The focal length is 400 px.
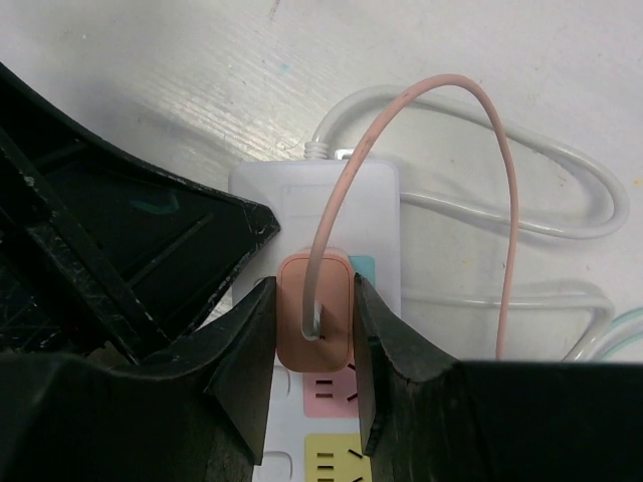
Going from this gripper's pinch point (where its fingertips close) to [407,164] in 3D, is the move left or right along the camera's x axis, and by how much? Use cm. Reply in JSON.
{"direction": "right", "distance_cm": 4.5}

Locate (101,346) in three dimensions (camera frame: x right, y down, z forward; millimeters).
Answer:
(-56, 27, 97)

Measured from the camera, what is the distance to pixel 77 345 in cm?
9.4

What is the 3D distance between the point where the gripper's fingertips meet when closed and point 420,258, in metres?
0.08

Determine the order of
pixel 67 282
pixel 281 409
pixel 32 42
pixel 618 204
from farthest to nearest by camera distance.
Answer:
1. pixel 618 204
2. pixel 32 42
3. pixel 67 282
4. pixel 281 409

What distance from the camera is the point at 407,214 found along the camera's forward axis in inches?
7.94

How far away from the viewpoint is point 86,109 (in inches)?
7.41

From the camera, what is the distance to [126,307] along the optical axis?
0.326 feet

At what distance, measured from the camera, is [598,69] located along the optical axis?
0.663ft

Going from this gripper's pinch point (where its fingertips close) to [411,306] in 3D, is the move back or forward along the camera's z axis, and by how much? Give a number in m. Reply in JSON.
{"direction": "forward", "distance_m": 0.056}

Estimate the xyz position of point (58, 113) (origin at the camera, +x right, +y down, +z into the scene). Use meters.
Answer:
(-0.067, -0.031, 0.096)

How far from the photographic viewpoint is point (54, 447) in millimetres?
30

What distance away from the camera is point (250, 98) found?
0.19 m

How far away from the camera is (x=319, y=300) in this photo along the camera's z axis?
120 mm

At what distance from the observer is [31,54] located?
185mm

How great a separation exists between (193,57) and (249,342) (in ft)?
0.52

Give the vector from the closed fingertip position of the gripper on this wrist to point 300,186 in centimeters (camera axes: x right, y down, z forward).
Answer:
(-0.6, -4.0, 1.2)

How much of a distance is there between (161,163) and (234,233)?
0.245ft

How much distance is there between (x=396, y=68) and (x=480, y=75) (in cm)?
4.4

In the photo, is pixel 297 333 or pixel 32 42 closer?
pixel 297 333

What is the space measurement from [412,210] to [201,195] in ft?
0.35

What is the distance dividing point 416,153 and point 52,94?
17.9cm

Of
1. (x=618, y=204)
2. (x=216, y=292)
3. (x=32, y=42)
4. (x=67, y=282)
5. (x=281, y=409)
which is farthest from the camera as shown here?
(x=618, y=204)

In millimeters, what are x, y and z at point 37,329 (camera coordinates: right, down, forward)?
(-67, 21, 90)

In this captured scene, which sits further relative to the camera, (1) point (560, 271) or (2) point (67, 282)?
(1) point (560, 271)

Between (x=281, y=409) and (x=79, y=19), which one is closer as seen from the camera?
(x=281, y=409)

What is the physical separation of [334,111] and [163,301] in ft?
0.41
